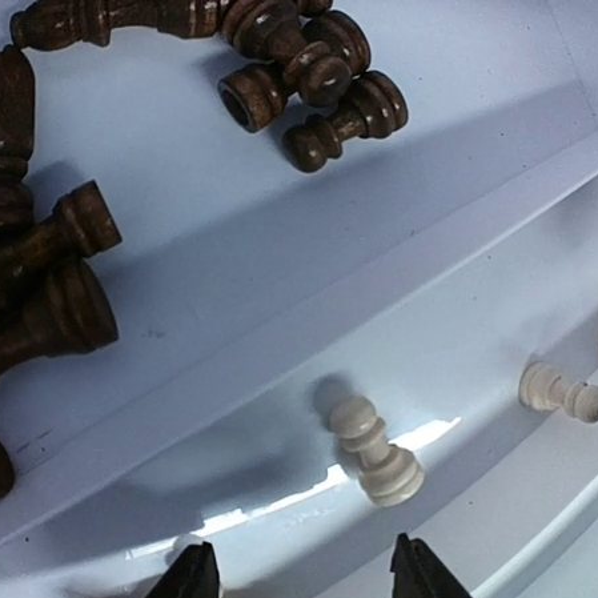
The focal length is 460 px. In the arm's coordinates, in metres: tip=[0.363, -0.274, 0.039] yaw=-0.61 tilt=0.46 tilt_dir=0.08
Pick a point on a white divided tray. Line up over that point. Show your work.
White divided tray: pixel (476, 245)
Spot straight below the gripper: (278, 521)
Error right in the image ≈ 0.034 m
Error up in the image ≈ 0.069 m
Image right, in the arm's axes = (cos(yaw), sin(yaw)) = (cos(-0.61), sin(-0.61)) = (0.820, -0.573)
Image up, in the arm's axes = (-sin(yaw), cos(yaw)) = (0.573, 0.820)
Move = error right × image right + error up × image up = 0.034 × (0.820, -0.573) + 0.069 × (0.573, 0.820) = (0.067, 0.037) m
New position = tip + move = (0.363, -0.274) + (0.067, 0.037) = (0.430, -0.237) m
Distance to move = √(0.067² + 0.037²) = 0.077 m
Lined up before moving (within 0.02 m)? 0.077 ≥ 0.02, so no
